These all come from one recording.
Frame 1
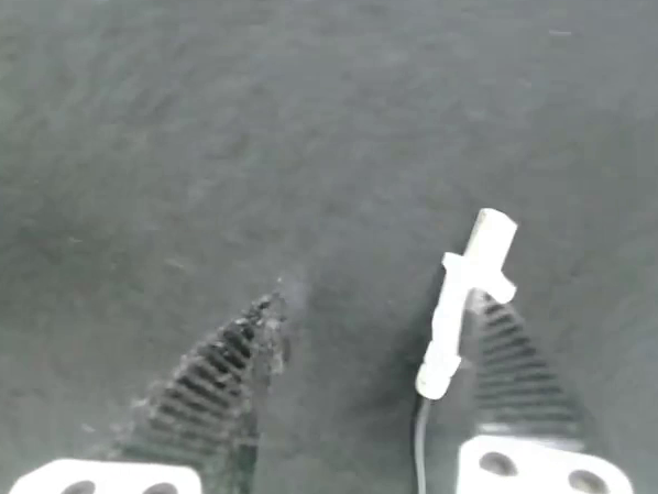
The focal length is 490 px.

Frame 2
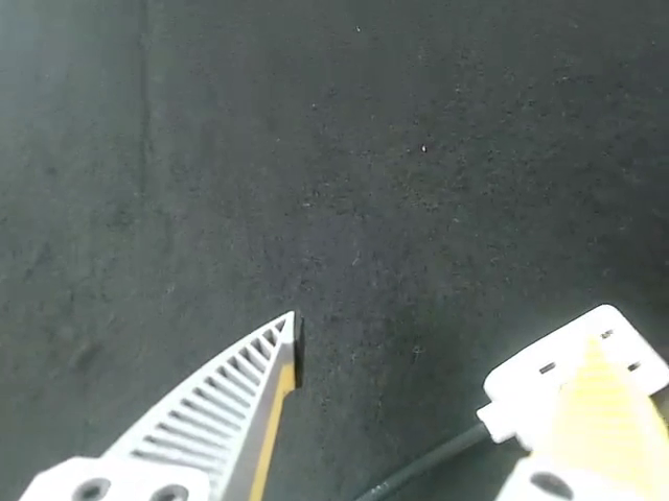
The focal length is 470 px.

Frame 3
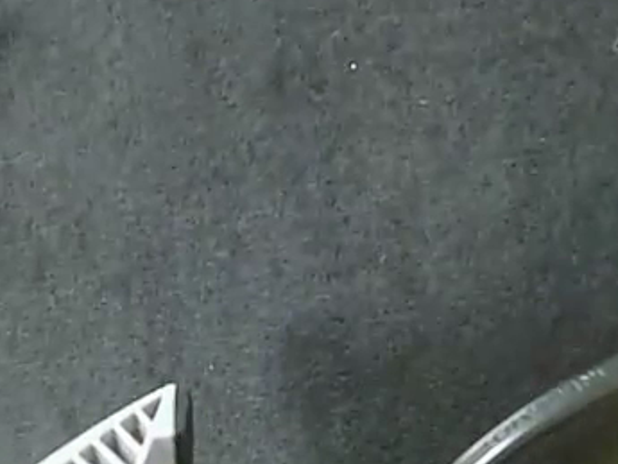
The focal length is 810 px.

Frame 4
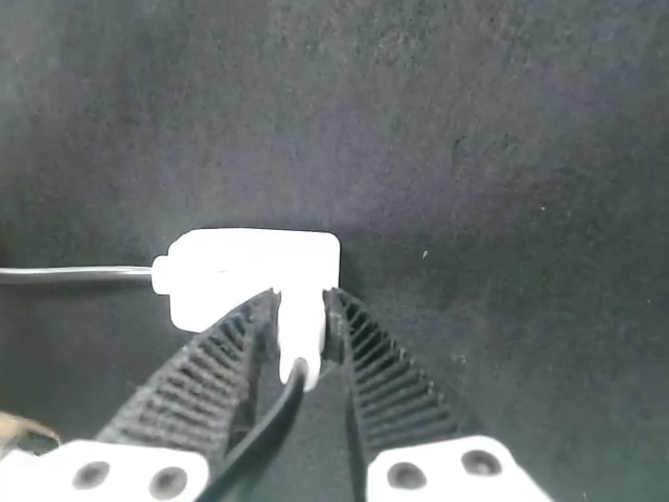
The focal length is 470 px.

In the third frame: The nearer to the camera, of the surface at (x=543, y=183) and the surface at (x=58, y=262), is the surface at (x=543, y=183).
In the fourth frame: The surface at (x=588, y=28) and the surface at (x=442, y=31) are 3.7 cm apart.
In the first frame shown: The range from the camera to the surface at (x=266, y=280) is 13.2 cm.
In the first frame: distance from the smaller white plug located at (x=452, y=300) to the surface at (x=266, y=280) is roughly 5.2 cm
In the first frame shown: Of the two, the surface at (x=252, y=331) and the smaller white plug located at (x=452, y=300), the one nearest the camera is the surface at (x=252, y=331).
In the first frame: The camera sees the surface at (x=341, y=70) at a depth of 11.7 cm.
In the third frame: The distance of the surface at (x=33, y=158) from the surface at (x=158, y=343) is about 6.1 cm.
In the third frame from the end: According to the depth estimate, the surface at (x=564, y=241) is 20.6 cm from the camera.
